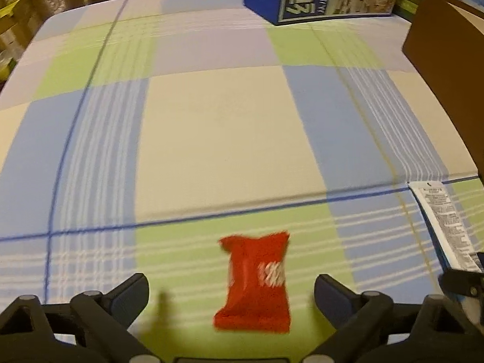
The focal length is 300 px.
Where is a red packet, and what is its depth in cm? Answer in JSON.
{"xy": [253, 285], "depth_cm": 16.9}
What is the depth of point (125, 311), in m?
0.114
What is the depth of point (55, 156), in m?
0.235
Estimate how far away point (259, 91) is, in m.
0.281
